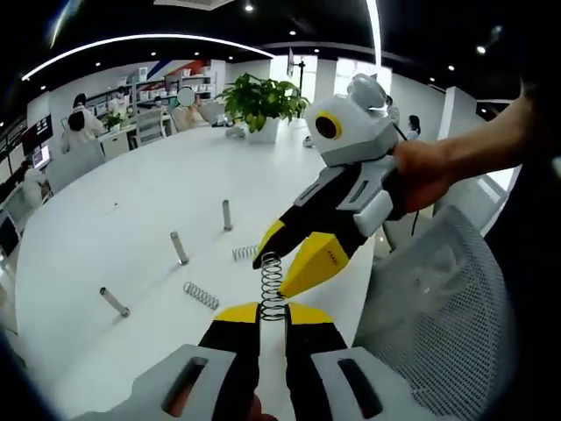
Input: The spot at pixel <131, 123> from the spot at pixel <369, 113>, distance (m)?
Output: 3.734 m
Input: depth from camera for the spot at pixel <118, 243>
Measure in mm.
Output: 265 mm
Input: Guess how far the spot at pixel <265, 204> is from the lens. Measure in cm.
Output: 39.8 cm
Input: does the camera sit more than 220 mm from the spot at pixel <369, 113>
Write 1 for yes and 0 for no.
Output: 0
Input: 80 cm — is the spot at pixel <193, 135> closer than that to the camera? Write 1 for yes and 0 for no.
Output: 0
